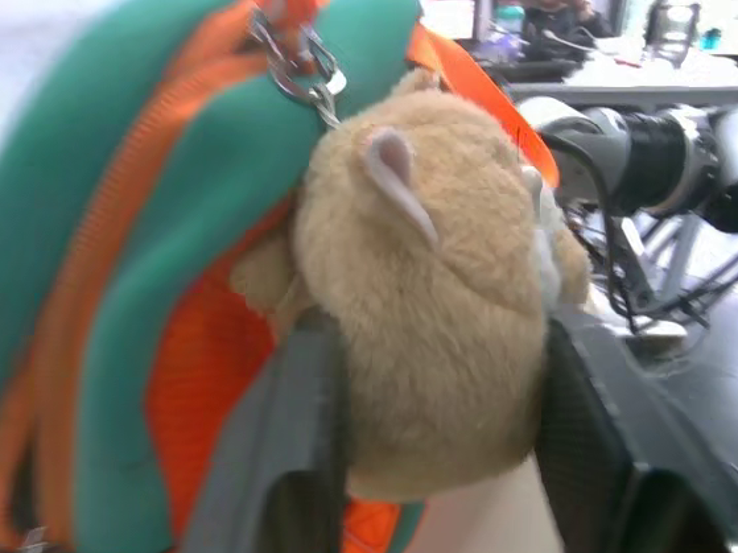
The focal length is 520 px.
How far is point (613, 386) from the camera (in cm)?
6.7
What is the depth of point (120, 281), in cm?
9.4
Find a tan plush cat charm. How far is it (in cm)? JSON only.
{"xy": [445, 331], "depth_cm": 7.8}
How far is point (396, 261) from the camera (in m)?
0.08
